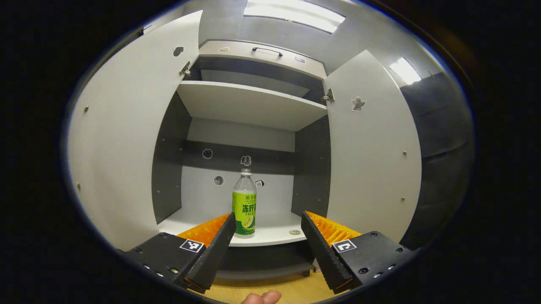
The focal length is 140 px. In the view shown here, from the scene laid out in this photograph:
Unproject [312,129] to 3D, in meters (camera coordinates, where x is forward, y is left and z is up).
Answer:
(0.484, -0.143, 0.105)

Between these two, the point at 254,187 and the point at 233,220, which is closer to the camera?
the point at 233,220

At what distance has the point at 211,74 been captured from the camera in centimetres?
38.2

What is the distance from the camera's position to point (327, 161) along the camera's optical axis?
1.245 ft

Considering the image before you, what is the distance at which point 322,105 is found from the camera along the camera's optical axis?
1.245 feet

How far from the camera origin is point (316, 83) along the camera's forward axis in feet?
1.438

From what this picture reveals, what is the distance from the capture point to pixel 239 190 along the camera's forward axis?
291 mm

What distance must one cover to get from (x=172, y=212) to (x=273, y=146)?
48.4 cm

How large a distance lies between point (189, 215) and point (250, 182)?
1.004 feet

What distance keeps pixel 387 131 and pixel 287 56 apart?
1.426 ft

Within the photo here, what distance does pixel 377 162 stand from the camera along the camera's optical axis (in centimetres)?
21.7

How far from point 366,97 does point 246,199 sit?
39.1 cm

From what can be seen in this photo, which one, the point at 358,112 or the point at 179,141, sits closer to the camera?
the point at 358,112

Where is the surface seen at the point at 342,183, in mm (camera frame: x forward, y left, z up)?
(304, -173, -81)

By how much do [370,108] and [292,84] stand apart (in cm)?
33.0

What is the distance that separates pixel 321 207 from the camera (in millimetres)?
370

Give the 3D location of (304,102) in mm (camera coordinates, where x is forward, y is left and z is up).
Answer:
(357, -90, 168)

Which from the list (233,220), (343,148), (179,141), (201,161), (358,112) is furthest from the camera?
(201,161)

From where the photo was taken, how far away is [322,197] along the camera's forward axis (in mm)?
374

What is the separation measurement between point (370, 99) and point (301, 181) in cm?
40.5

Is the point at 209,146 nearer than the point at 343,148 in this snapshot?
No

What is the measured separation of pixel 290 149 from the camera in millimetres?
592

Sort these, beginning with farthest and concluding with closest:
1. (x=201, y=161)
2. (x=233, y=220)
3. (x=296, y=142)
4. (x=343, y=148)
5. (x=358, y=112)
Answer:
(x=296, y=142) → (x=201, y=161) → (x=343, y=148) → (x=358, y=112) → (x=233, y=220)
